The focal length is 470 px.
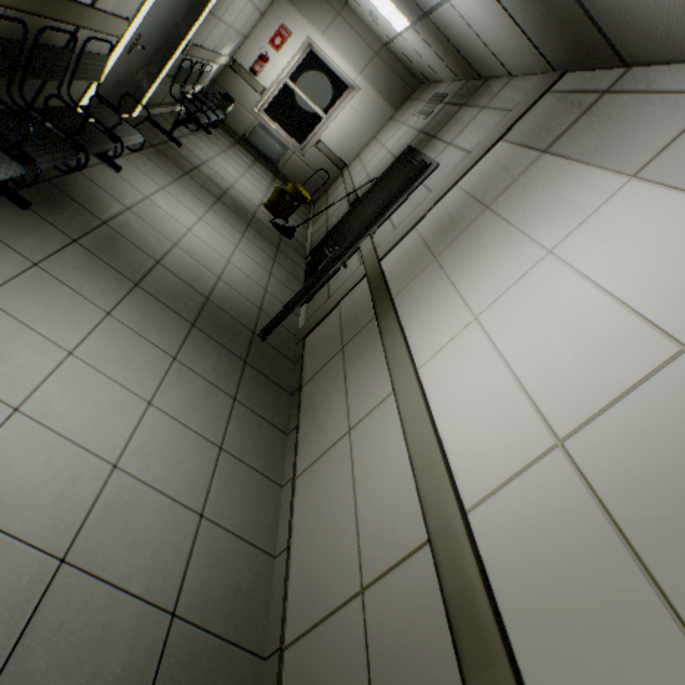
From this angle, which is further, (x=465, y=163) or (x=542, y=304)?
(x=465, y=163)

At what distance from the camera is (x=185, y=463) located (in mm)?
2639

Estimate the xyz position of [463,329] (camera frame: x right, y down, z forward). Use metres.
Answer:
(0.66, -0.08, 2.58)

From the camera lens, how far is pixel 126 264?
11.6ft

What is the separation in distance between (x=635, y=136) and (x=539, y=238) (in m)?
0.70

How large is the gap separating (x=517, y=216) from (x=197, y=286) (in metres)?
2.65

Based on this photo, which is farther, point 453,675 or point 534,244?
point 534,244

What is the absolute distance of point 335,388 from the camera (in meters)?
3.42

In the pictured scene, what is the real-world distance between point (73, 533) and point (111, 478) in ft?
1.04

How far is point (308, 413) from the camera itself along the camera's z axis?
3.52 meters

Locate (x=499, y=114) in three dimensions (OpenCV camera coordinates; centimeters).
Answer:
(146, -213, 425)

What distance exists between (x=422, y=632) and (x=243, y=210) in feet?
19.1

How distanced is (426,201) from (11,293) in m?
3.26

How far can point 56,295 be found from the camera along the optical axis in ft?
9.15

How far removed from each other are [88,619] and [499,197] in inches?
125

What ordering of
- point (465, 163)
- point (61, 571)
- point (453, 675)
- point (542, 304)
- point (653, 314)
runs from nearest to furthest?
point (453, 675) < point (653, 314) < point (61, 571) < point (542, 304) < point (465, 163)

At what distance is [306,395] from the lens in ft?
12.3

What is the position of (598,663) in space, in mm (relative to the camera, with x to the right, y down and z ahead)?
(628, 781, 1239)

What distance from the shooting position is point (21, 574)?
1.75 meters

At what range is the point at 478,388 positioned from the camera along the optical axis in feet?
7.21

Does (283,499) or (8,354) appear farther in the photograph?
(283,499)

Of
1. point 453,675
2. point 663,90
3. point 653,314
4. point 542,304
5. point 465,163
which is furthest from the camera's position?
point 465,163

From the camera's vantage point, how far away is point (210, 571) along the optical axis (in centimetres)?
231
